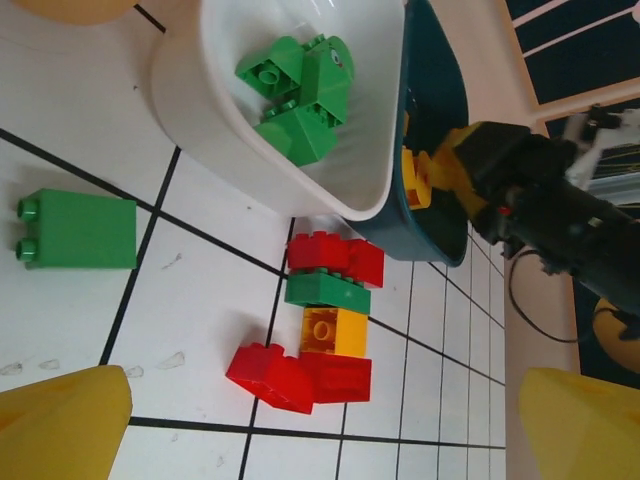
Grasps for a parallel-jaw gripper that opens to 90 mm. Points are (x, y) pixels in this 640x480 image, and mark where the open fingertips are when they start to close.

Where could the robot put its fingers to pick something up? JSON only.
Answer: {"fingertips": [[250, 413], [279, 342]]}

